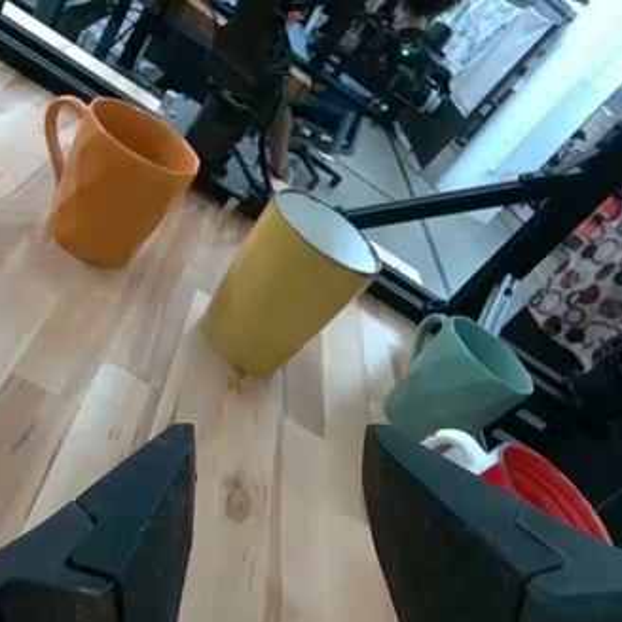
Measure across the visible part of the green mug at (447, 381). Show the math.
Physical span ~ 8.4 cm
Opposite edges: (412, 365), (508, 409)
Span in pixels = sqrt((508 - 412)**2 + (409 - 365)**2) = 106 px
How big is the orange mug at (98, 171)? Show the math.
Physical span ~ 11.7 cm
Opposite edges: (50, 232), (146, 112)
Span in pixels = sqrt((146 - 50)**2 + (232 - 112)**2) = 154 px
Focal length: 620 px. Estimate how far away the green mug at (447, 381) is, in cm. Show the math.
Depth = focal length * physical span / span in pixels = 620 * 8.4 / 106 = 49.1 cm
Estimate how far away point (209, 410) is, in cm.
42.2
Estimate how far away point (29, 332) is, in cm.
37.8
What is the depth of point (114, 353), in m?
0.409
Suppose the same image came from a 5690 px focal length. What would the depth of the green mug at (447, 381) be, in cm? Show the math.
Depth = focal length * physical span / span in pixels = 5690 * 8.4 / 106 = 450.9 cm
